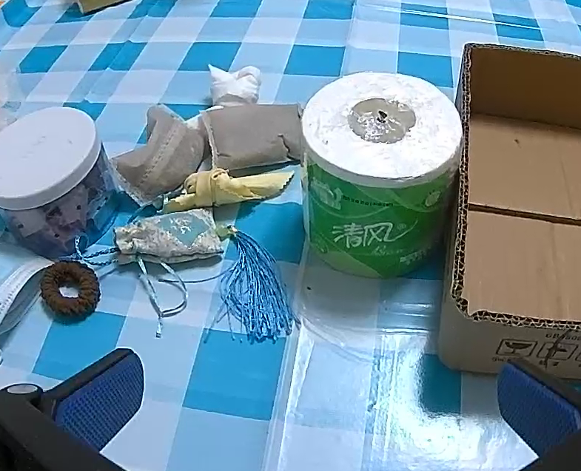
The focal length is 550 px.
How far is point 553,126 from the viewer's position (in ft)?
1.384

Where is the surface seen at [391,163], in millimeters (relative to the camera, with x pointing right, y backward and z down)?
(54, -289, -38)

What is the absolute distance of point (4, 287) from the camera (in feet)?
1.099

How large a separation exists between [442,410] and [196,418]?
0.466 ft

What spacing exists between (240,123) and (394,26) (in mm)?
238

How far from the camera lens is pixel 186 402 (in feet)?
1.022

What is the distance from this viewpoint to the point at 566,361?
27.3cm

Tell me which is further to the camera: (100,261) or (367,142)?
(100,261)

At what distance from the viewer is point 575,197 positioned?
371 mm

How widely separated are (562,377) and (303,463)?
0.158 meters

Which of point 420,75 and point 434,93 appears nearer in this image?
point 434,93

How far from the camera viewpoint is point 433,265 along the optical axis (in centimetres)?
36.0

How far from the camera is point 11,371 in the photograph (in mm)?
328

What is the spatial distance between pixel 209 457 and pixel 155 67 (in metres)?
0.394

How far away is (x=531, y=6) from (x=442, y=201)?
1.396 feet

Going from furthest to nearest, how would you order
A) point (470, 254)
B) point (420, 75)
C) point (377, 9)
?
point (377, 9)
point (420, 75)
point (470, 254)

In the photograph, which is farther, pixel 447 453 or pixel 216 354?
pixel 216 354

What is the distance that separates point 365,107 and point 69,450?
0.278 m

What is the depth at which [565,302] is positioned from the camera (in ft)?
1.049

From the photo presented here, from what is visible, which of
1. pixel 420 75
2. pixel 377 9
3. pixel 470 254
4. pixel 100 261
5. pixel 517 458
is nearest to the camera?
pixel 517 458

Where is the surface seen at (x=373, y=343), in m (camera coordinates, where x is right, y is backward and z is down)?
(0.050, -0.328, 0.066)

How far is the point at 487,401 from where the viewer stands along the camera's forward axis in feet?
0.974

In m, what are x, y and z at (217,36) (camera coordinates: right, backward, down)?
(-0.081, -0.561, -0.213)
